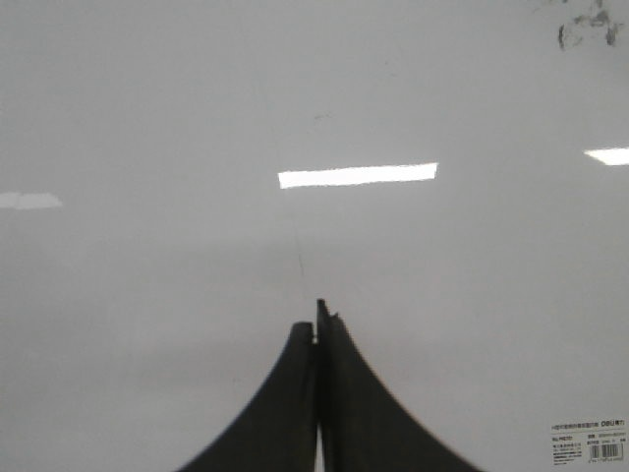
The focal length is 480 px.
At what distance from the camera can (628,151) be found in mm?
313

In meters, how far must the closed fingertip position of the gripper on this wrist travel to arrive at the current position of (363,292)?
0.20

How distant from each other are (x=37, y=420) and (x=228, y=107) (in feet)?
0.80

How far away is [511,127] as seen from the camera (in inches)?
12.37

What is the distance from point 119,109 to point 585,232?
1.028ft

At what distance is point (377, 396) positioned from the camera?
8.0cm

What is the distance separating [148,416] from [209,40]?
250 mm

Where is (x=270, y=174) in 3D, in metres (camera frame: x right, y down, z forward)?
(-0.027, -0.033, 0.318)

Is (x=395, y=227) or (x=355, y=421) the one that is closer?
(x=355, y=421)

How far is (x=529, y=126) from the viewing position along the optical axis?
12.36 inches

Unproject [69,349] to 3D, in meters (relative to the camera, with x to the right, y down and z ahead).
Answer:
(-0.161, 0.083, 0.325)

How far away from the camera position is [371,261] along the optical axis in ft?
1.04

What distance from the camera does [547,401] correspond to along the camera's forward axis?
1.036ft

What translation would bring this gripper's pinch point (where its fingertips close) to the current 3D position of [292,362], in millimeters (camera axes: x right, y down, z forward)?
(-7, -6, -25)

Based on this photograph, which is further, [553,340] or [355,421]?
[553,340]

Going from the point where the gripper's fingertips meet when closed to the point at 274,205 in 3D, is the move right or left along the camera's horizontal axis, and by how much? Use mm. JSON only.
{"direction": "left", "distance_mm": 27}

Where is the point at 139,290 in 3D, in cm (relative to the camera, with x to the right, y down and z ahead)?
(-11.4, 4.4, 32.3)

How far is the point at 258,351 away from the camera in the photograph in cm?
32.1

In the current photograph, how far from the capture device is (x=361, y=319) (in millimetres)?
318

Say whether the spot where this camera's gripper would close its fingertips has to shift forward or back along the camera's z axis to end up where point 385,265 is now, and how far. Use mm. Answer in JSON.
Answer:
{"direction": "forward", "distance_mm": 201}

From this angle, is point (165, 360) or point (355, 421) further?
point (165, 360)

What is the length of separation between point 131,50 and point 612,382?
1.245 ft

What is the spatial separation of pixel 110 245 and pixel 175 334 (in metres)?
0.07

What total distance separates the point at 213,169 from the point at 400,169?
12.3 cm

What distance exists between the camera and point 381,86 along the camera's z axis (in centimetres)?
31.5
